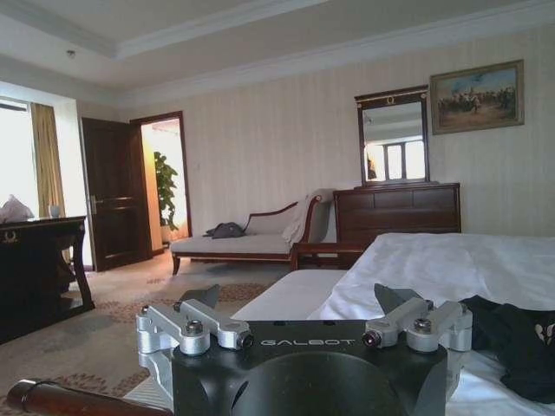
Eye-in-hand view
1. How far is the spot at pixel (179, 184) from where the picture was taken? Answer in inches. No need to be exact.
211 in
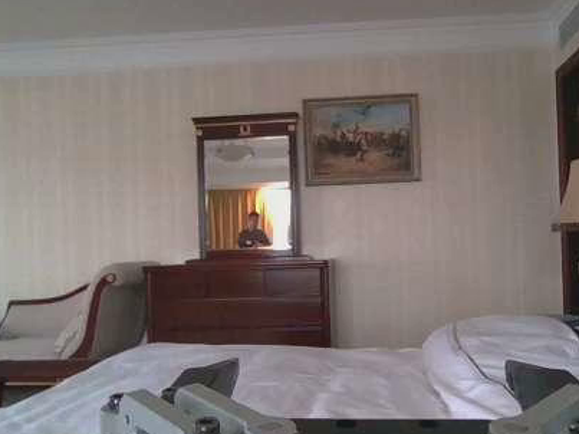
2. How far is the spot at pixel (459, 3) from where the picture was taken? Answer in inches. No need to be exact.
141 in
